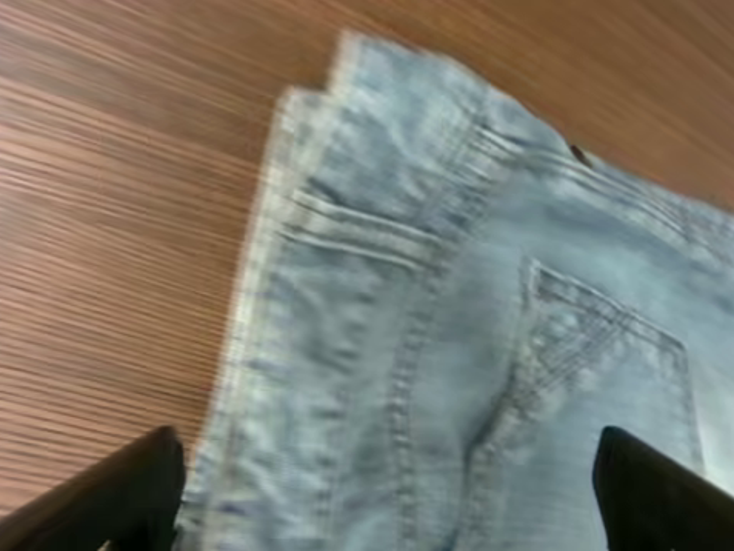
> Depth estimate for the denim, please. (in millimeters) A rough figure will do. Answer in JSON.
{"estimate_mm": 220}
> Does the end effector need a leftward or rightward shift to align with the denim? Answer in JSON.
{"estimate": "right"}
